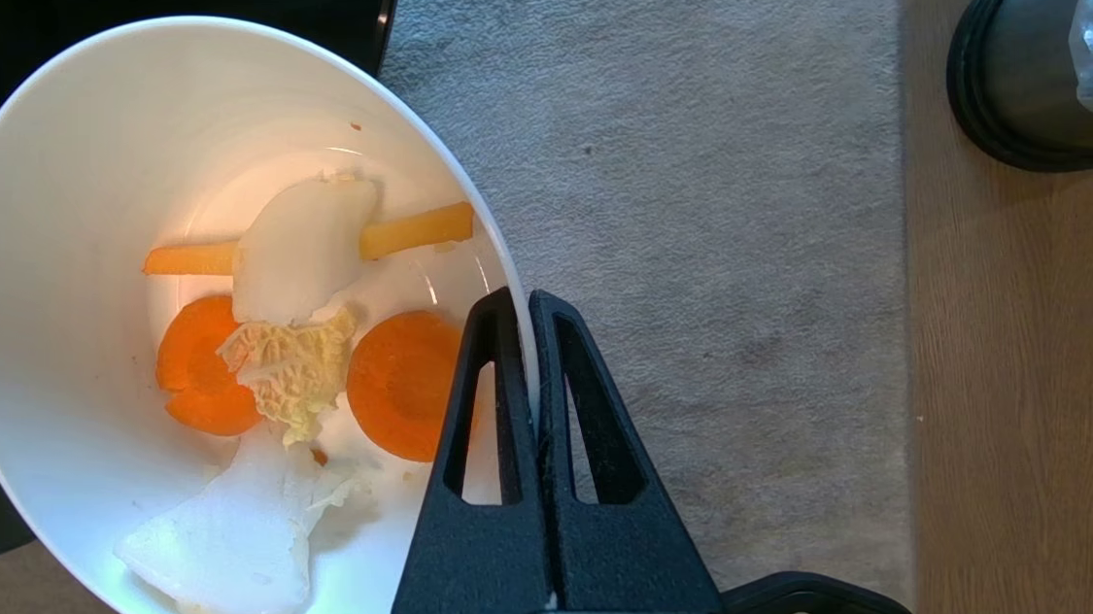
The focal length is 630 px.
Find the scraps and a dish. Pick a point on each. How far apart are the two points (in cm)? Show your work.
Scraps: at (296, 349), depth ≈ 14.5 cm
Dish: at (72, 271), depth ≈ 14.1 cm
Difference in the image plane ≈ 5.3 cm
Depth difference = 14.5 − 14.1 = 0.4 cm
Total distance = √(difference in the image plane² + depth difference²) = √(5.3² + 0.4²) = 5.3 cm
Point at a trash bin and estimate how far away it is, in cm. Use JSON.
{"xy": [1029, 67], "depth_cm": 57.5}
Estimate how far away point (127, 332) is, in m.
0.155
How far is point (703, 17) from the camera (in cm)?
67.7
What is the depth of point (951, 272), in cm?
67.8
